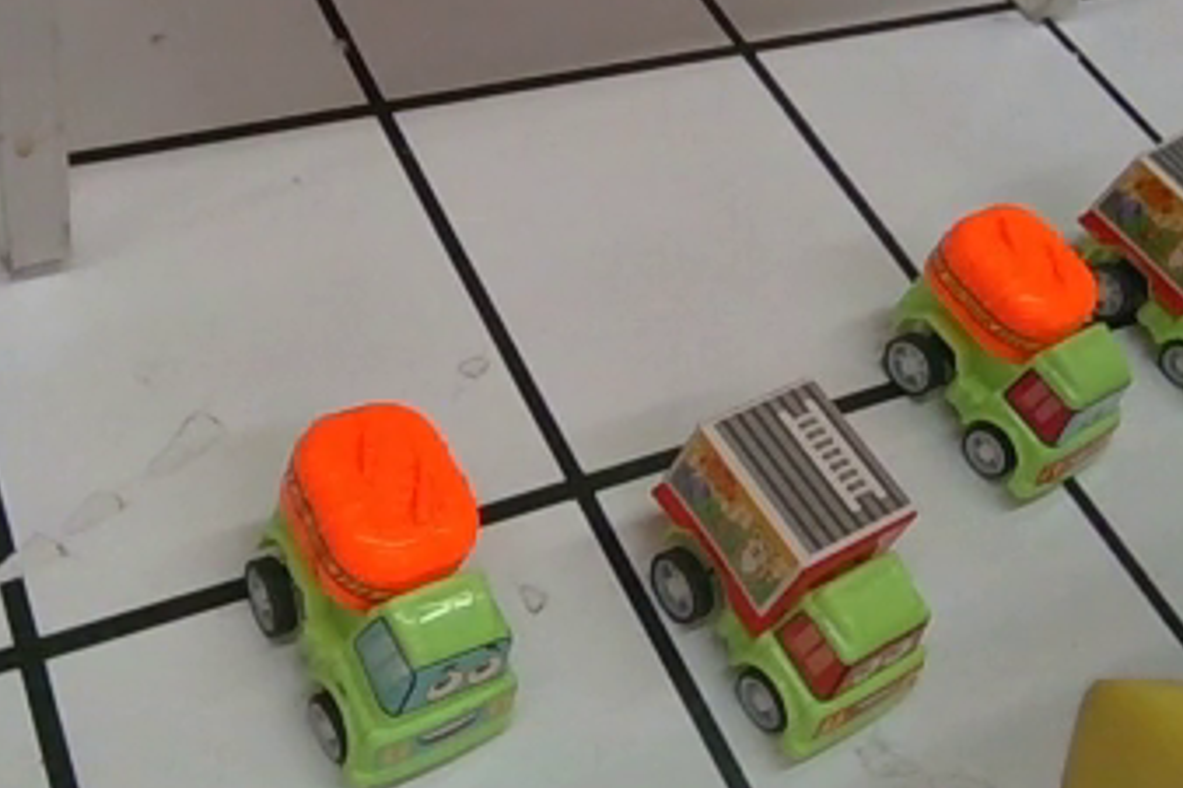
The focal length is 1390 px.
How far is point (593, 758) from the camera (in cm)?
22.3
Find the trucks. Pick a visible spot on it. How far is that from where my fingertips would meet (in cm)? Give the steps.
Where the fingertips would meet: pixel (489, 743), depth ~ 9.4 cm
Trucks: pixel (390, 600), depth ~ 20.3 cm
Ahead = object depth - fingertip depth = 20.3 - 9.4 = 10.9 cm
Right of the fingertips ~ -1.3 cm
Down from the fingertips ~ 1.9 cm
Total distance = sqrt(ahead**2 + right**2 + down**2) = sqrt(10.9**2 + (-1.3)**2 + 1.9**2) = 11.1 cm
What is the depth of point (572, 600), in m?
0.24
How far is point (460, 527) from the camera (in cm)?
20.8
